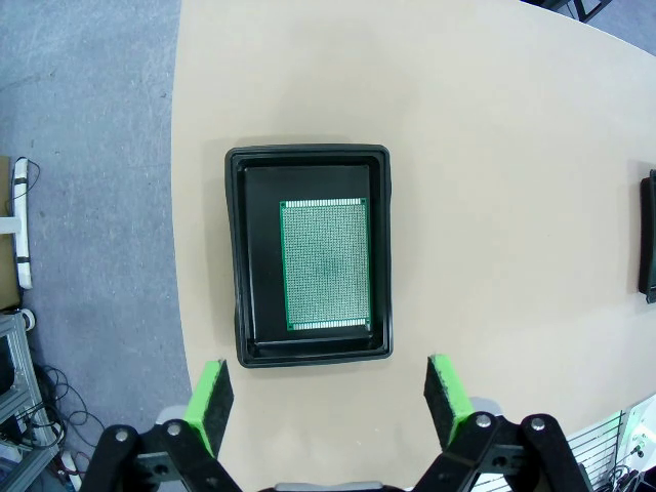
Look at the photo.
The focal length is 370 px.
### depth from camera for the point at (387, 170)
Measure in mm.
309

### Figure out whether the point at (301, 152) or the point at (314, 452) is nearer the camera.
point at (301, 152)

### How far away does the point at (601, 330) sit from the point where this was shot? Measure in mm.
400

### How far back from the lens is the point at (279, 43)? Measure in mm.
317

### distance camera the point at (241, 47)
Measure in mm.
312

